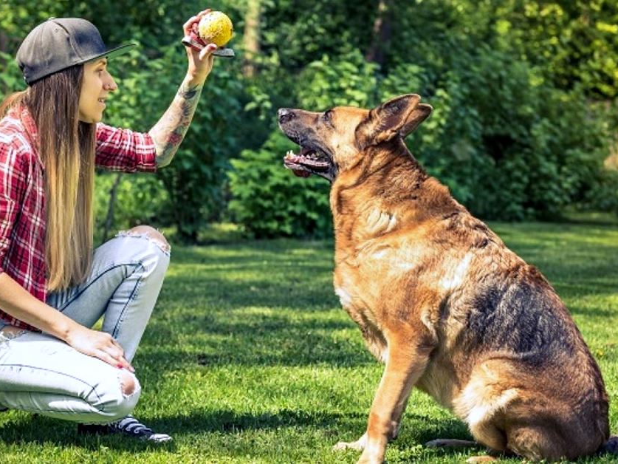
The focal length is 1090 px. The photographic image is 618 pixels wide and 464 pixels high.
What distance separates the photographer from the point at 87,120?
4757 millimetres

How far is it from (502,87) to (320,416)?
15.3m

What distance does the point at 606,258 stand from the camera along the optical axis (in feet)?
44.8

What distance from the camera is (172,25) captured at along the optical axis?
17.6 meters

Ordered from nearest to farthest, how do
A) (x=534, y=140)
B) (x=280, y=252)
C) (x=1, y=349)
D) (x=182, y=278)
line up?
(x=1, y=349), (x=182, y=278), (x=280, y=252), (x=534, y=140)

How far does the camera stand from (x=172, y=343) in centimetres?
751

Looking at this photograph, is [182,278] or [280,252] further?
[280,252]

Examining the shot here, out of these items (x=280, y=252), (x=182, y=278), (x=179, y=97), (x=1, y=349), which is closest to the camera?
(x=1, y=349)

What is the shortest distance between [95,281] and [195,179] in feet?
30.8

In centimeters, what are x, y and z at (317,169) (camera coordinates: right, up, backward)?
(4, 30, -515)

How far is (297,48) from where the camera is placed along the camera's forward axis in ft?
83.2

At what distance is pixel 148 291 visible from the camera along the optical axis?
5000 mm

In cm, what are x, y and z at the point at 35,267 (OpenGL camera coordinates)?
(-117, -15, -459)

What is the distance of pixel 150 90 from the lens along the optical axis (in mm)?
13493

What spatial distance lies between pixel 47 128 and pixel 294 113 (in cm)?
131

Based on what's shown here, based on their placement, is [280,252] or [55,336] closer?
[55,336]

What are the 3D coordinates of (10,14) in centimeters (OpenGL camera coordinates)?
(-490, 357, -1770)

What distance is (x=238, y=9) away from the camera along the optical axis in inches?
837

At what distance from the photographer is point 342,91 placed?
1628 centimetres

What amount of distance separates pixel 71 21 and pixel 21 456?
1870 mm

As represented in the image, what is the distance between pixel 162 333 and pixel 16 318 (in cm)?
345

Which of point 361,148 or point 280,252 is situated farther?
point 280,252

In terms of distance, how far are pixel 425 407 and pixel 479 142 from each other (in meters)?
13.7
